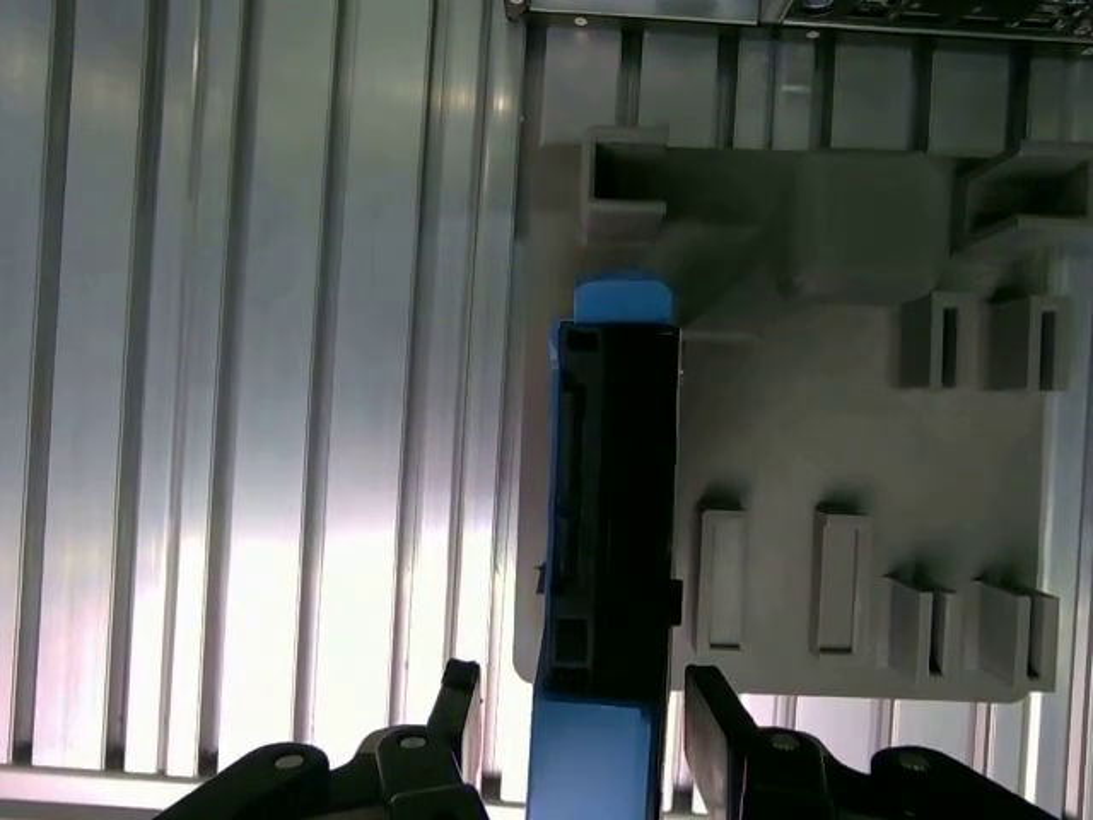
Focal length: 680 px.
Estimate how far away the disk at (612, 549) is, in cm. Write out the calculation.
Actual size ≈ 2.3 cm
Edge pixels: (545, 546), (669, 553)
Size in the image = √((669 − 545)² + (553 − 546)²) = 124 px
Distance = focal length × actual size / size in the image = 680 × 2.3 / 124 = 12.6 cm
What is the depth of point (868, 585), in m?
0.259
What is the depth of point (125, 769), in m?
0.282
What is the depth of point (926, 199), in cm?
26.9
